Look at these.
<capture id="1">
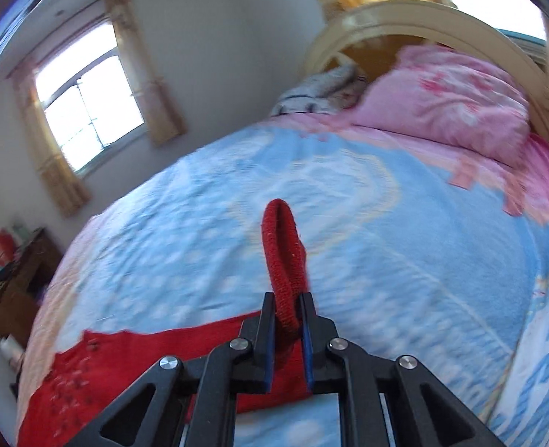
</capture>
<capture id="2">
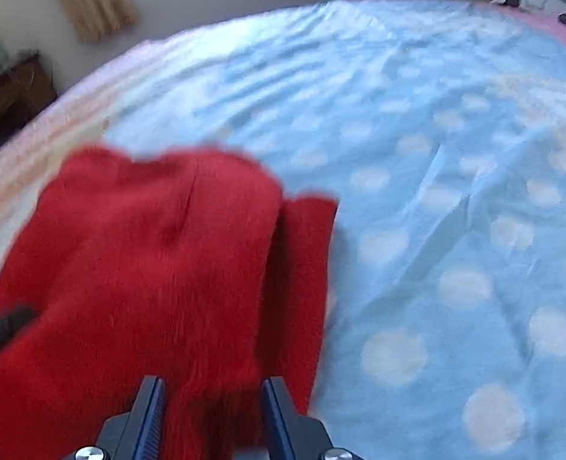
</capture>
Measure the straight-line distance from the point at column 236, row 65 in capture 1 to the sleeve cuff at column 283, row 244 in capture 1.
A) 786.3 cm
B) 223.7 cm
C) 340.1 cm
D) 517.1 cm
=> B) 223.7 cm
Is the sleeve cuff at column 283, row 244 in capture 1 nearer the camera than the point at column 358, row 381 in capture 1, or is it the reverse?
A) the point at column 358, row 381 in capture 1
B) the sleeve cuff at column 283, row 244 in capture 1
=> A) the point at column 358, row 381 in capture 1
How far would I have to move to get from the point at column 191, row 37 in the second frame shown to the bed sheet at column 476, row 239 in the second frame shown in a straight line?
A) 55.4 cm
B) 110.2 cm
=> B) 110.2 cm
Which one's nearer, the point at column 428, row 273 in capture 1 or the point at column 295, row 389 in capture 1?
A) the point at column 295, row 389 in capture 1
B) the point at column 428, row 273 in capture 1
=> A) the point at column 295, row 389 in capture 1
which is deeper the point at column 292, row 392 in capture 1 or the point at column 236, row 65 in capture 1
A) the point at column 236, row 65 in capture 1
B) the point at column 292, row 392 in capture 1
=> A) the point at column 236, row 65 in capture 1
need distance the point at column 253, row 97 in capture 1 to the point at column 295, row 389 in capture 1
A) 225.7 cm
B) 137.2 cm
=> A) 225.7 cm
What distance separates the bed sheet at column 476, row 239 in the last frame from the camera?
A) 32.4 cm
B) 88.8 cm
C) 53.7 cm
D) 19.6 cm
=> D) 19.6 cm
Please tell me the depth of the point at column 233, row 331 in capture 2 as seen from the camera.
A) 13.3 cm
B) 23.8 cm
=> A) 13.3 cm
